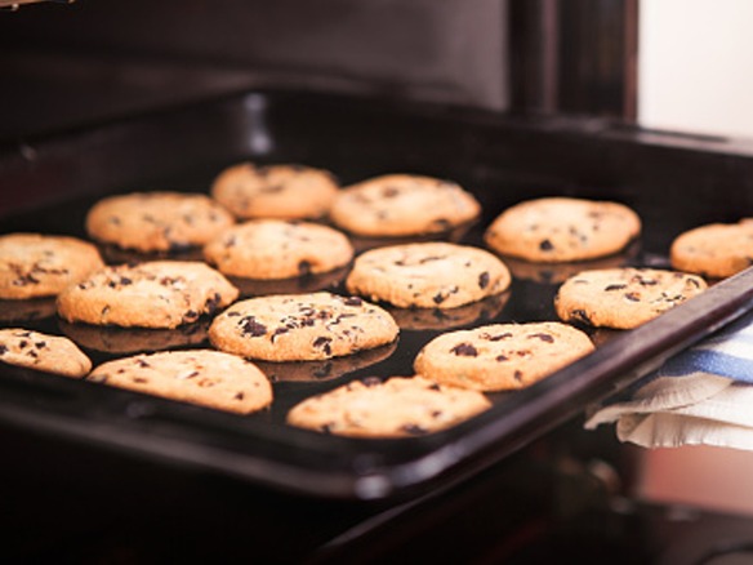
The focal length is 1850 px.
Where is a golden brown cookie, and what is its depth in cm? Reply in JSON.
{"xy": [387, 408], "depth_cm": 69.1}
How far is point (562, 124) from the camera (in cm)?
99.7
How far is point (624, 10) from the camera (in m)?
0.995
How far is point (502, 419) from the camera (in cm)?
62.7
